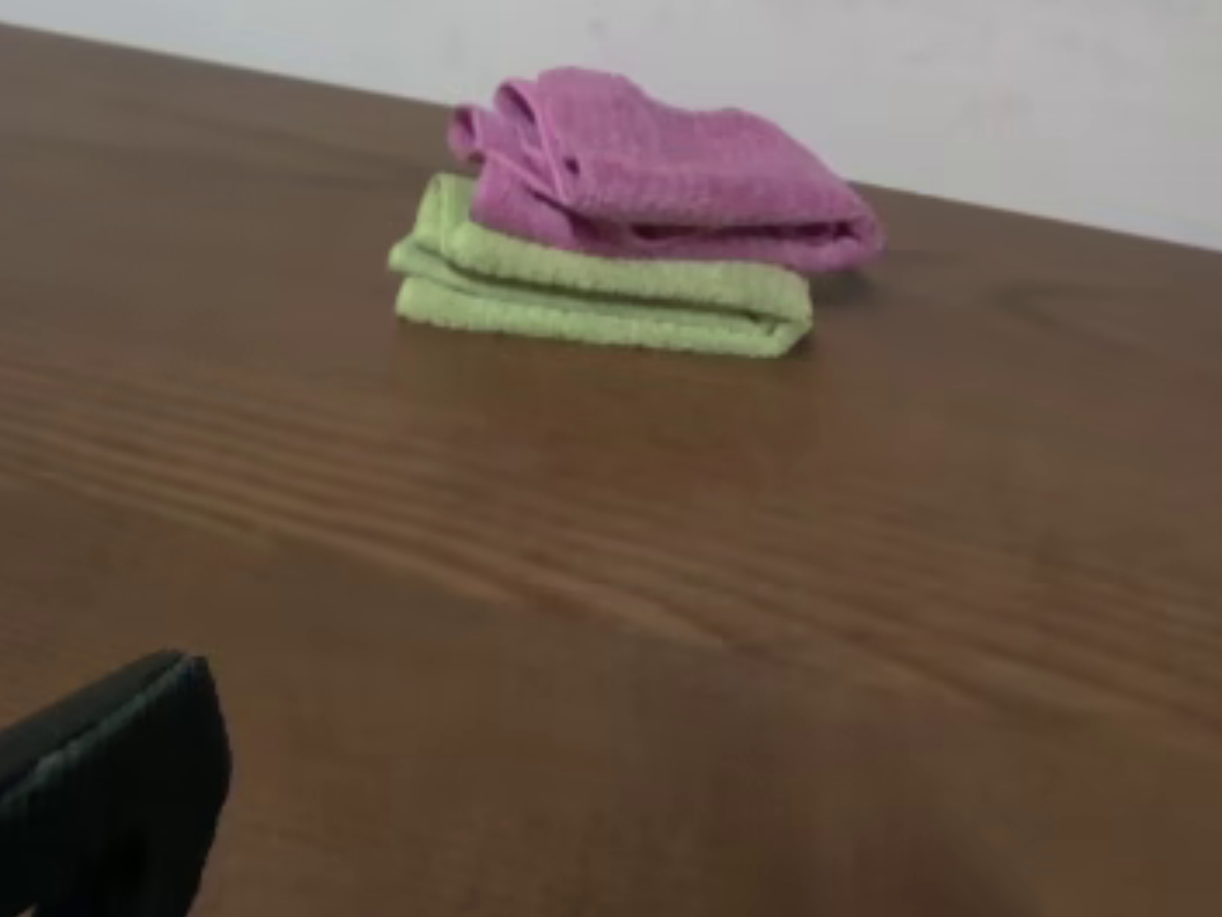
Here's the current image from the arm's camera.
true length of the purple towel:
17.5 cm
measured distance the cloth located at [494, 283] to the purple towel located at [626, 178]:
6.7 cm
